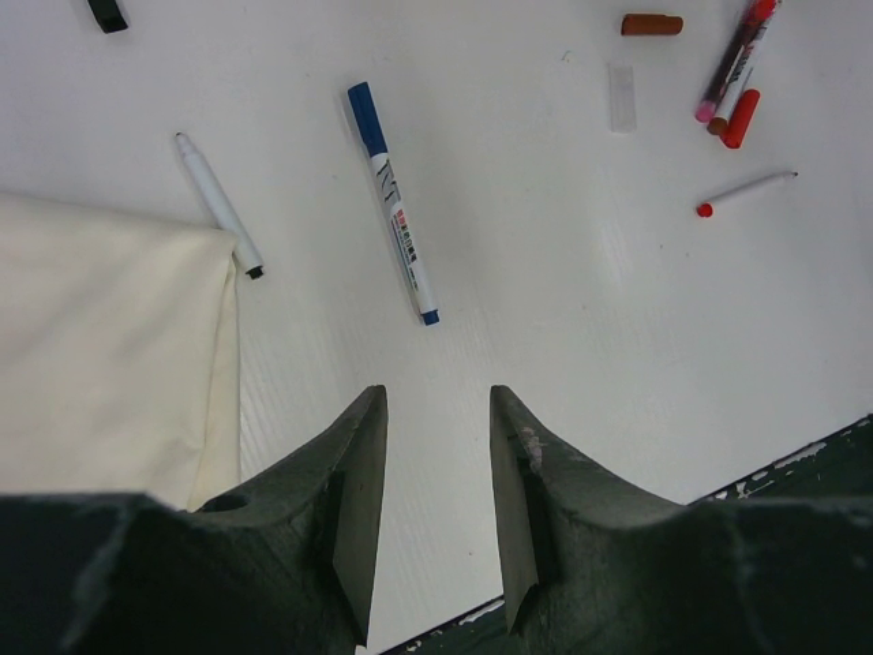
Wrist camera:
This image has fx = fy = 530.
Question: Before grasping the blue cap at (359, 94), does the gripper need to go left? (Y/N)
Answer: Y

Question: How far from the tips of my gripper is the red cap at (744, 112)? No need to be exact.
Answer: 336 mm

Question: Is the white pen at (210, 190) still farther away than 300 mm along the line the tool tip is pointing? (Y/N)
Answer: N

Question: Moving forward 100 mm along where it's aimed, does the hand stay short of the brown cap at (637, 23)? (Y/N)
Answer: Y

Question: Tell me the along-axis distance from the gripper's tips to the blue cap at (359, 94). No need to be exact.
Answer: 203 mm

Question: Test item: indicate whether the white pen at (210, 190) is located left or right of the gripper.
Answer: left

